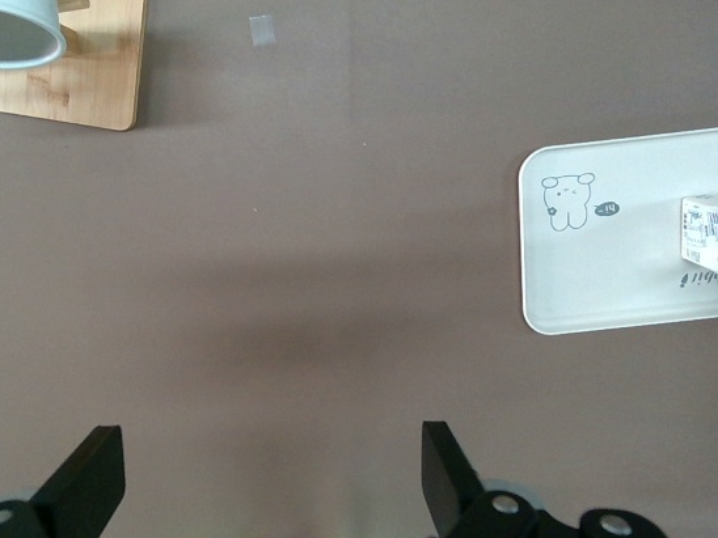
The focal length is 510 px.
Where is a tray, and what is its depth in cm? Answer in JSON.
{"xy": [605, 267], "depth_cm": 58.4}
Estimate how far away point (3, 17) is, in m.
0.297
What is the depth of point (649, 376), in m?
0.611
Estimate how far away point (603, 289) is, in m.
0.588
